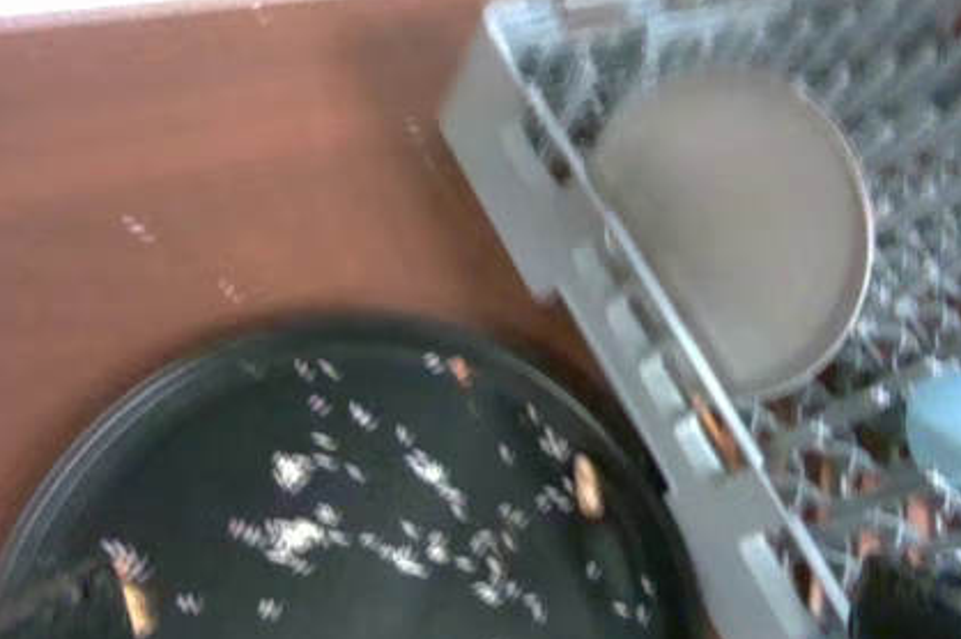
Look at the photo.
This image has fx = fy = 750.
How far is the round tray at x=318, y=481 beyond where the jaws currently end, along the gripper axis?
approximately 26.2 centimetres
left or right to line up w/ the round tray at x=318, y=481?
left
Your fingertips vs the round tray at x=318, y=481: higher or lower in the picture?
lower
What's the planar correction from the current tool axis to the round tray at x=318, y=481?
left 9.8 centimetres, then down 18.3 centimetres
